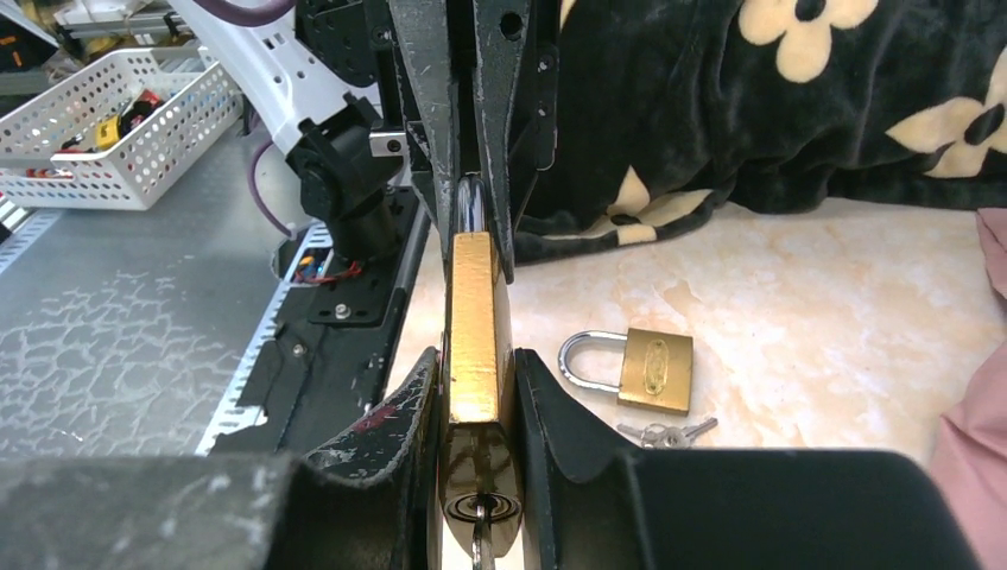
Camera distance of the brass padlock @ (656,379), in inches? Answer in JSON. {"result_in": 14.8}
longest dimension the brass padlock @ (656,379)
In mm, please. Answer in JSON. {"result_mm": 100}
